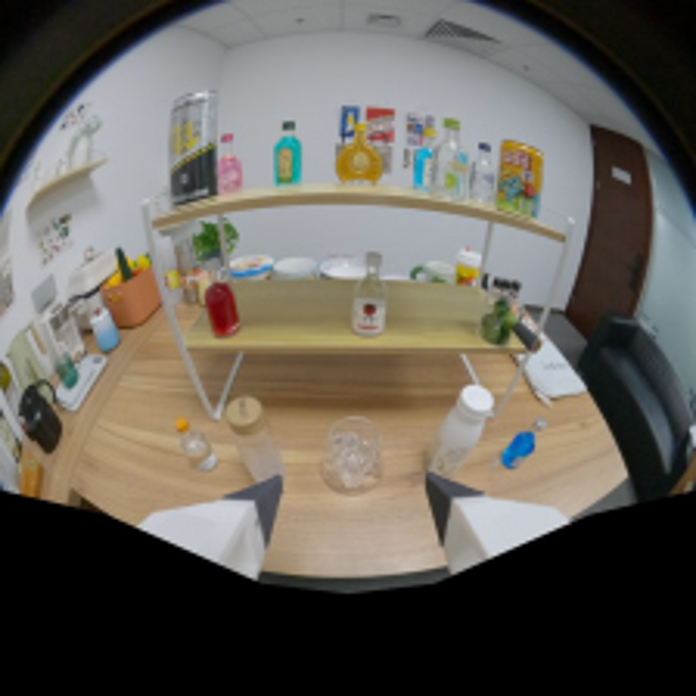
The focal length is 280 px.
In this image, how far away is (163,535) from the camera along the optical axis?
0.05 m

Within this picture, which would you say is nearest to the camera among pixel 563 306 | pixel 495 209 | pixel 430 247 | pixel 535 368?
pixel 495 209

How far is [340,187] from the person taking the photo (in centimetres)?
24.4

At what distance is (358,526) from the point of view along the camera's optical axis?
0.940 feet

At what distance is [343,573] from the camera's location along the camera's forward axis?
0.23 meters

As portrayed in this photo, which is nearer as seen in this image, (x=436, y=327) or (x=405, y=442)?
(x=436, y=327)

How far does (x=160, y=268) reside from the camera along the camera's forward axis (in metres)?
0.24

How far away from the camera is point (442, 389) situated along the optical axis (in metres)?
0.48

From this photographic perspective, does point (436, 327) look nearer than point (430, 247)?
Yes

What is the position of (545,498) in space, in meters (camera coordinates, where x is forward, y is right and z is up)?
(0.285, 0.307, -0.232)

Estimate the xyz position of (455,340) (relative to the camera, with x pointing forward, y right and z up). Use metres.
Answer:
(0.329, 0.137, 0.012)

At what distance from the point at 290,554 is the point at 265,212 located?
212.2 cm

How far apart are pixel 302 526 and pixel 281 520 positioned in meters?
0.03

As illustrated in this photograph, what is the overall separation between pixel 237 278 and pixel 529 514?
2.313ft

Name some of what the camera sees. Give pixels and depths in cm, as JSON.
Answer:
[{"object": "wooden worktop", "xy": [389, 520], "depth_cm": 29.3}]

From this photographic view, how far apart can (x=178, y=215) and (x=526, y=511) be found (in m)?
0.33

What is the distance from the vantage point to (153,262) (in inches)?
9.11

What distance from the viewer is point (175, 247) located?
2.025ft
